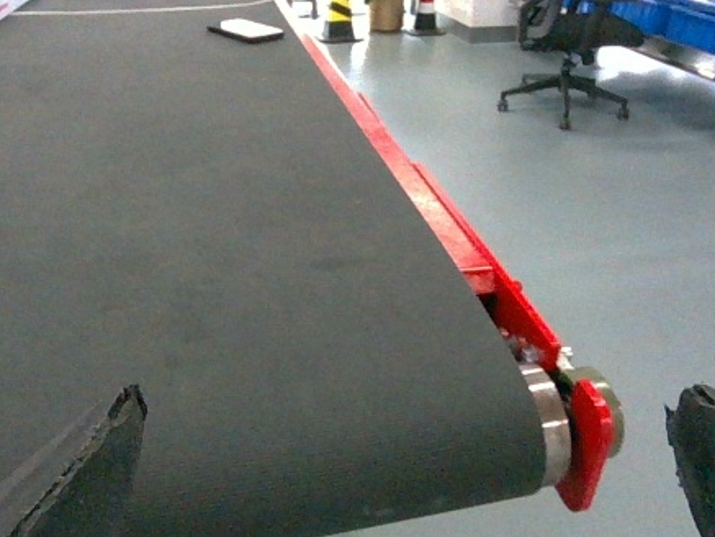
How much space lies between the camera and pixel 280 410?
416mm

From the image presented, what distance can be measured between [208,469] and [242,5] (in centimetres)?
138.5

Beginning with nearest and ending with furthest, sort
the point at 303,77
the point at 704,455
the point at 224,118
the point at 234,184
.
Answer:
the point at 704,455 < the point at 234,184 < the point at 224,118 < the point at 303,77

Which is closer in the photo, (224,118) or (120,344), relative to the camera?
(120,344)

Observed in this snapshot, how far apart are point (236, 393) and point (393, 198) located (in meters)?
0.313

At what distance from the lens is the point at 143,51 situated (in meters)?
1.168

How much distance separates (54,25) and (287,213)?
1010 millimetres

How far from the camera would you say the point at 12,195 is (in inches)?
26.07

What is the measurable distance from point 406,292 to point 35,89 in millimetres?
744

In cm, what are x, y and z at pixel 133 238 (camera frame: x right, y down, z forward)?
(-20.4, -2.8, 59.4)

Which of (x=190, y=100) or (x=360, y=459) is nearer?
(x=360, y=459)

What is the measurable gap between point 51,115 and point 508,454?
2.488 feet

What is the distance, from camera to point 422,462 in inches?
16.29

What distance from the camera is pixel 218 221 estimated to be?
2.051ft

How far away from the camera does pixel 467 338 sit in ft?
1.575

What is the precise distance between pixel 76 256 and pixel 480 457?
37.5cm

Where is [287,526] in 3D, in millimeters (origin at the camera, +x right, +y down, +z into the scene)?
(-43, 157, 403)

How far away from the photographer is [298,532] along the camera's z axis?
40.4 cm

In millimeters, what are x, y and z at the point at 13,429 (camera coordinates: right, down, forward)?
(-208, 98, 394)

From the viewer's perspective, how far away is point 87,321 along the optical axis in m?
0.486

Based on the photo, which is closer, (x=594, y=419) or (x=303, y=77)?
(x=594, y=419)

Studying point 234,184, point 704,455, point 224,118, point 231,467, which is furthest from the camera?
point 224,118

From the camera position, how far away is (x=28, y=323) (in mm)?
482
